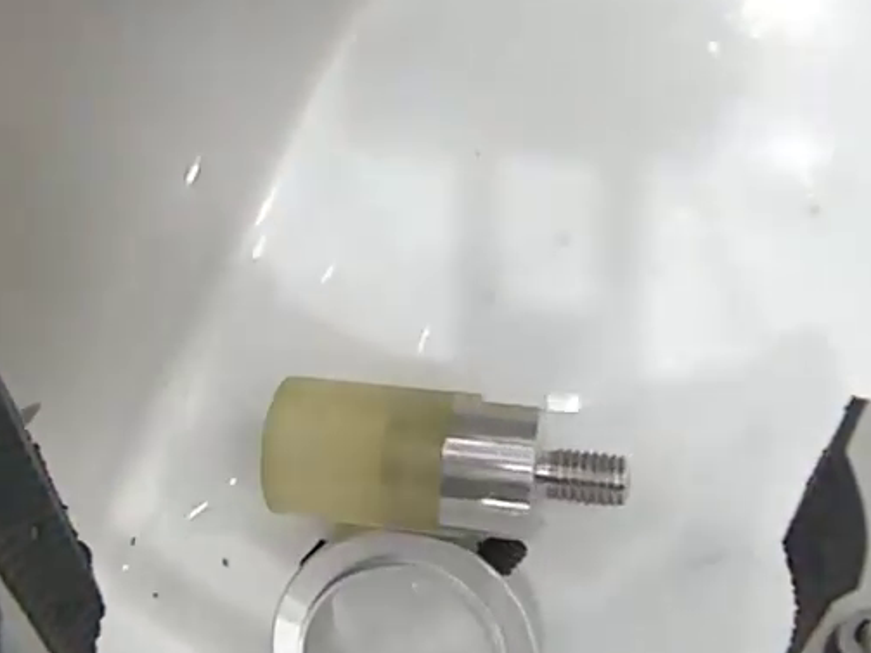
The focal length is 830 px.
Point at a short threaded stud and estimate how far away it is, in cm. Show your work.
Position in the image: (425, 461)
Edges: (260, 442), (628, 488)
Size in the image = sqrt((628 - 260)^2 + (488 - 442)^2) = 371 px
True size: about 7.0 cm
Depth = focal length * true size / size in the image = 830 * 7.0 / 371 = 15.7 cm
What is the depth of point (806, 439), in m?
0.149
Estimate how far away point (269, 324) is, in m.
0.164
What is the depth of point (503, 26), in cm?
14.6
